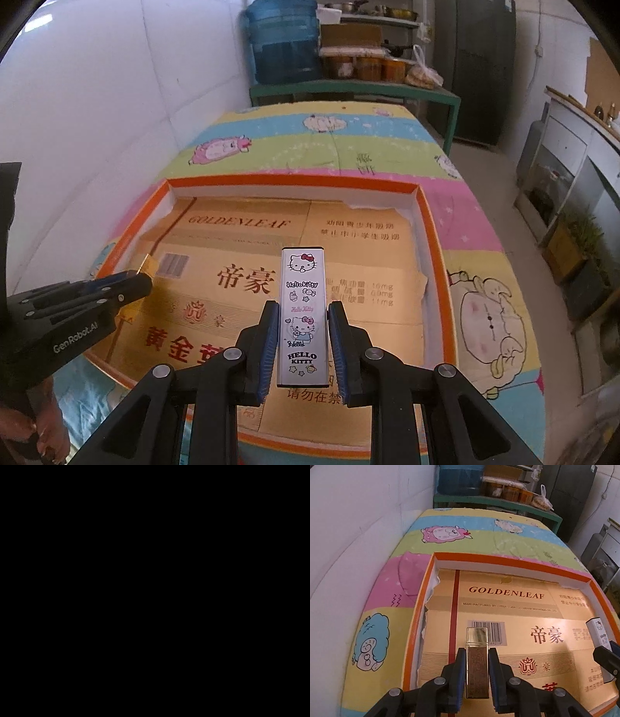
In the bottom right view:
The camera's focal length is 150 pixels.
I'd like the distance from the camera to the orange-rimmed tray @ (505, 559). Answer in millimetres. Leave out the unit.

214

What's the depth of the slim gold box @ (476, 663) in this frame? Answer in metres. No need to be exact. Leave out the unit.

0.10

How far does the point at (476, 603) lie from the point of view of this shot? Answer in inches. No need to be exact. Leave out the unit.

7

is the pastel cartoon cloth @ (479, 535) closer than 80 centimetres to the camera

yes

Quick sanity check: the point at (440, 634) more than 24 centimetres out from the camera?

no

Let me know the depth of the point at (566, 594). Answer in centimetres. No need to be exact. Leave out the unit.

21

